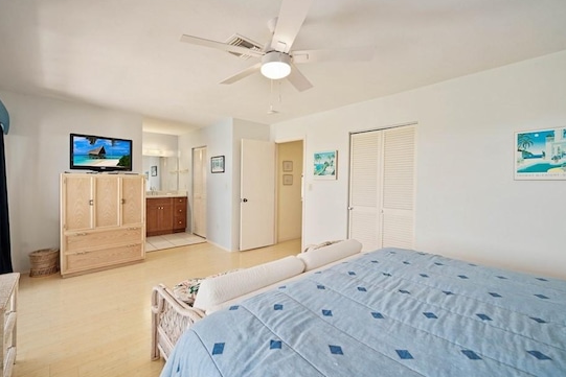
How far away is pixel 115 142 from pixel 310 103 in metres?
3.03

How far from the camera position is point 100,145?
351 centimetres

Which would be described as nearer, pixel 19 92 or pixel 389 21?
pixel 389 21

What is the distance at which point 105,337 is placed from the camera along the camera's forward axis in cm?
192

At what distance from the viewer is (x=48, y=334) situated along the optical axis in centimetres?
191

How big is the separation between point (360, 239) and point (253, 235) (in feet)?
6.21

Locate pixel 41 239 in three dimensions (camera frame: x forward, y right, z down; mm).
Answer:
(3153, -3305, 695)

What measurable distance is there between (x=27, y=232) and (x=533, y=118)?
577 centimetres

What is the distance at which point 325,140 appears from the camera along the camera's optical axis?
12.8 ft

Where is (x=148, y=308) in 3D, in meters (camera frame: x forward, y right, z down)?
(2.36, -1.34, 1.18)

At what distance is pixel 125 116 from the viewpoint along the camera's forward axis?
12.3 feet

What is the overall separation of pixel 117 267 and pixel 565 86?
17.1 ft

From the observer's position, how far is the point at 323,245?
7.51 ft

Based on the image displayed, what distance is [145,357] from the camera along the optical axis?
5.73 feet

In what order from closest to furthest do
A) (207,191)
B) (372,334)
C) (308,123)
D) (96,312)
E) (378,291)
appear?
(372,334), (378,291), (96,312), (308,123), (207,191)

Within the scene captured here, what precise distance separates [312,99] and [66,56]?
2638 mm

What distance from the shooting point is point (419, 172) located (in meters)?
3.00

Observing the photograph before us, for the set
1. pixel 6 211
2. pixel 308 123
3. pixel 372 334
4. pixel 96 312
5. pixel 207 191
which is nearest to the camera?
pixel 372 334

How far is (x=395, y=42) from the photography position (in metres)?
1.96

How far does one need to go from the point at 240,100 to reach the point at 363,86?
157 cm

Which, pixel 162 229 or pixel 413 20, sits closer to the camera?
pixel 413 20

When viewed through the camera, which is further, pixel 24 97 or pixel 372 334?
pixel 24 97

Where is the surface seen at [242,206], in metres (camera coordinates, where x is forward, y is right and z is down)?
(4.37, -0.75, 0.31)
